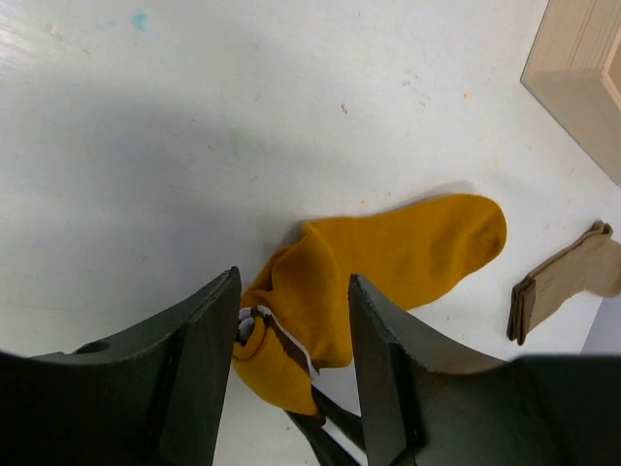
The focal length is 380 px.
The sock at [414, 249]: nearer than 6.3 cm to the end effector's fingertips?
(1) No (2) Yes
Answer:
1
